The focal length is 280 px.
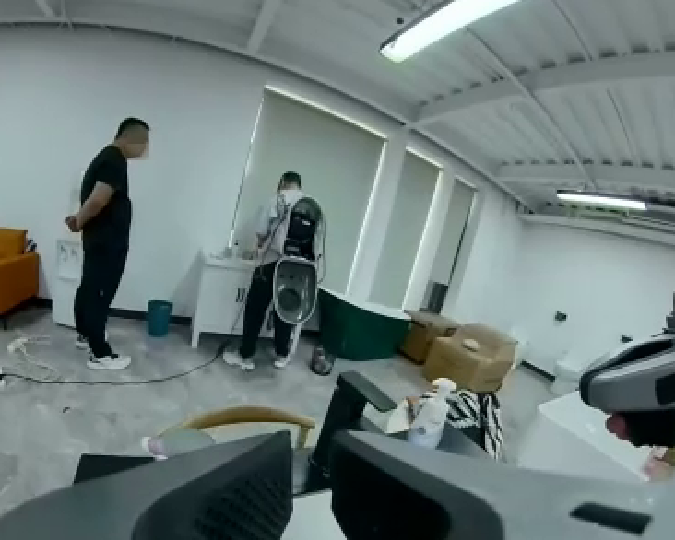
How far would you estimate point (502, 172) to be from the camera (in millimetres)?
3553

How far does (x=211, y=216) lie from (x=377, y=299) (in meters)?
2.209

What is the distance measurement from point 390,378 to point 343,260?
1391 millimetres

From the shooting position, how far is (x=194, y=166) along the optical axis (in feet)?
7.293

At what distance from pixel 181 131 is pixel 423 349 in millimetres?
3255

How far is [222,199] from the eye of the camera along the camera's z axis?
2.401m

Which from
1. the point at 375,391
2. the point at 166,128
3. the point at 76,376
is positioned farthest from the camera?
the point at 166,128

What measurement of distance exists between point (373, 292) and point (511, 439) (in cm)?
218.5

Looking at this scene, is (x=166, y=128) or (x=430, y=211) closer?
(x=166, y=128)

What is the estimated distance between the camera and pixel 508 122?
2.543m

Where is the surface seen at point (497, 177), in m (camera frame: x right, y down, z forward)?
(2.218, -1.298, 3.606)

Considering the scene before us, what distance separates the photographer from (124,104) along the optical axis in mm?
1810

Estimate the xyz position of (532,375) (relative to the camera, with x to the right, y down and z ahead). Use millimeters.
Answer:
(3024, 1530, 3692)

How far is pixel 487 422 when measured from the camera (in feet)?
3.870

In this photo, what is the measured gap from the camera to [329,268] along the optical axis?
310.3 cm

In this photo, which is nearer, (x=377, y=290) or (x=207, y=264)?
(x=207, y=264)

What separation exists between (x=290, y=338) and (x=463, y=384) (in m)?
1.657

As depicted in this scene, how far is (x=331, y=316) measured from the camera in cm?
268.2

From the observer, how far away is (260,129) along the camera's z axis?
2477 mm

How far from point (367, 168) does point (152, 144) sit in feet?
7.257

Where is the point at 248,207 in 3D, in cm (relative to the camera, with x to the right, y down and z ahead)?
(-84.3, -61.3, 255.2)

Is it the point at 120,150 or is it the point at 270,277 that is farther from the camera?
the point at 270,277

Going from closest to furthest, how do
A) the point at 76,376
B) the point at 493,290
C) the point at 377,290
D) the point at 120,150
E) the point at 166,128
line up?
the point at 76,376 < the point at 120,150 < the point at 166,128 < the point at 377,290 < the point at 493,290
